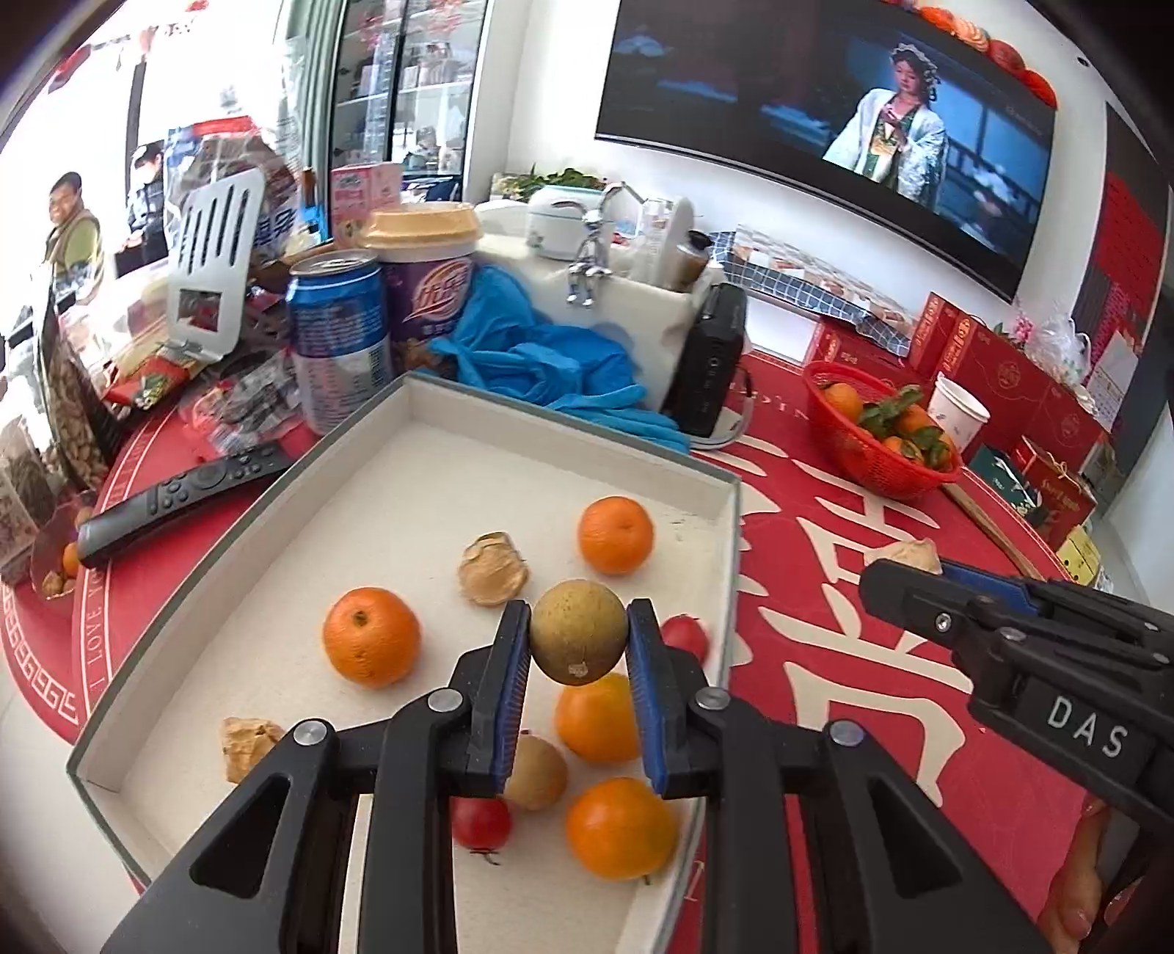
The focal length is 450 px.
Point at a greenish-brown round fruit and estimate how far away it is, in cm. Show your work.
Position in the image: (577, 624)
Edge pixels: (578, 580), (578, 685)
Size in the image = 685 − 580 = 105 px
Real size ≈ 2.6 cm
Depth = focal length × real size ÷ size in the image = 450 × 2.6 ÷ 105 = 11.1 cm
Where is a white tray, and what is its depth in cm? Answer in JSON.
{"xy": [438, 465], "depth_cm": 24.9}
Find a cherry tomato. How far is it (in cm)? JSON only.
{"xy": [483, 823], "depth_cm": 10.9}
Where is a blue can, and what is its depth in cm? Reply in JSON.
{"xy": [340, 346], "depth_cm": 21.6}
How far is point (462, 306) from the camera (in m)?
0.28
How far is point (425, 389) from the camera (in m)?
0.26
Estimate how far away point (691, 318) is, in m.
0.27
